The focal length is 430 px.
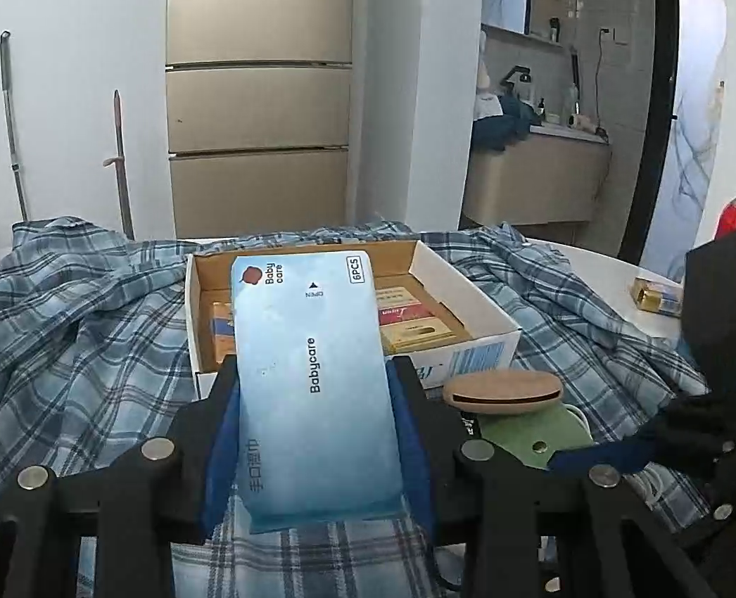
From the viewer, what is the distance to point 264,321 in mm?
116

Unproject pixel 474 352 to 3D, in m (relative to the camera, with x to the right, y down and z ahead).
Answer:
(0.078, 0.040, 0.310)

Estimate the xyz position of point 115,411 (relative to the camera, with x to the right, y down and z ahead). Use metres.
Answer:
(-0.166, 0.080, 0.247)

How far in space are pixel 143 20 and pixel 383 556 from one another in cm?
170.7

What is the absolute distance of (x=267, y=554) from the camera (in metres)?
0.186

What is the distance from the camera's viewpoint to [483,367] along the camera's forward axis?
0.323 meters

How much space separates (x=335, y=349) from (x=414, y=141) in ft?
4.521

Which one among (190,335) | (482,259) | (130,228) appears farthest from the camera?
(130,228)

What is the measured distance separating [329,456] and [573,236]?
2.443m

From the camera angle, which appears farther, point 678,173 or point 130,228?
point 678,173

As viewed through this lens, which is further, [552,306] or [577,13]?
[577,13]

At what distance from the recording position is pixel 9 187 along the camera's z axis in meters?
1.245

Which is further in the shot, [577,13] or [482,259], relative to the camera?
[577,13]

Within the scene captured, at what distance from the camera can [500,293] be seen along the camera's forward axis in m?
0.448

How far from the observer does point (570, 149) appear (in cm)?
159.2

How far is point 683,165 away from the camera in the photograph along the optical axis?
4.979ft

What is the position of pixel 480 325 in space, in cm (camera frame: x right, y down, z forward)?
(9.8, 2.4, 37.1)

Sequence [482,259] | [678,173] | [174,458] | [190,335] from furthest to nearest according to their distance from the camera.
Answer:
[678,173]
[482,259]
[190,335]
[174,458]

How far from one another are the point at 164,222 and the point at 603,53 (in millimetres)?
2270

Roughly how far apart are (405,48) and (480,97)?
326 millimetres

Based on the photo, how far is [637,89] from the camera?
1614 mm

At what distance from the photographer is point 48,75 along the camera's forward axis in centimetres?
111.9

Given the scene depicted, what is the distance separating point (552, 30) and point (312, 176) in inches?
63.60
